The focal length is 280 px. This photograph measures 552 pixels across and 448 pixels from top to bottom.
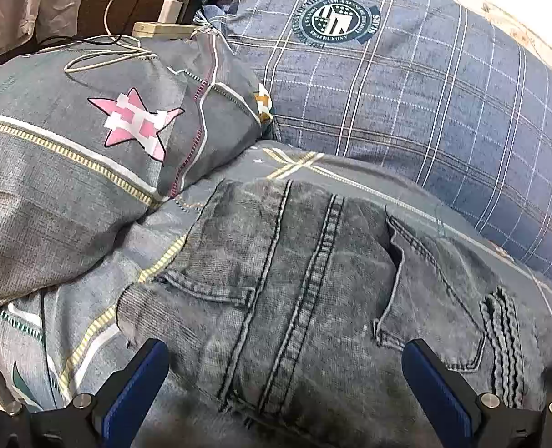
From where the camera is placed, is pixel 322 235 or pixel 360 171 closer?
pixel 322 235

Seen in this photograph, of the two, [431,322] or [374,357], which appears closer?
[374,357]

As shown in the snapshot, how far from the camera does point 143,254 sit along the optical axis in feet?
0.649

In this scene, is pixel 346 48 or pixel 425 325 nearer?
pixel 425 325

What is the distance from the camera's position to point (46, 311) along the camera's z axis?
138 mm

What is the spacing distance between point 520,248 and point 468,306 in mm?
398

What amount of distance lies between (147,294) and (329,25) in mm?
529

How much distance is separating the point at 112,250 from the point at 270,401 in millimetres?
171

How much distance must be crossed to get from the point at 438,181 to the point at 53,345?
561 mm

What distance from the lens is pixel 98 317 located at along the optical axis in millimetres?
148

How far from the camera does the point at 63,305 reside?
144 millimetres

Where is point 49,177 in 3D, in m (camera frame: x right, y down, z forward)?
(-0.158, -0.039, 0.147)

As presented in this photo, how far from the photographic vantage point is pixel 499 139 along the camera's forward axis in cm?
38.3

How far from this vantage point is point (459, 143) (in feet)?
1.341

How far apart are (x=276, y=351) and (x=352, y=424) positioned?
0.051 m

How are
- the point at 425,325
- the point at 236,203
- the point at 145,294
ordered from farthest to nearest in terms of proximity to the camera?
1. the point at 236,203
2. the point at 425,325
3. the point at 145,294

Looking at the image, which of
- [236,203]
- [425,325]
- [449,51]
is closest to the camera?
[425,325]

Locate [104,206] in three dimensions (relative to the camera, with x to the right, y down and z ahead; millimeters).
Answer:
(-128, -17, 182)

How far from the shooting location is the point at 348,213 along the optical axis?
199mm

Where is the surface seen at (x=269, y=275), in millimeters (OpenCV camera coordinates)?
(-4, 31, 163)

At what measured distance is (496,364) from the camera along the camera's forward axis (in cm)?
15.1

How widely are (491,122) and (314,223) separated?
1.510ft

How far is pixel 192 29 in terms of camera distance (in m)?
0.458
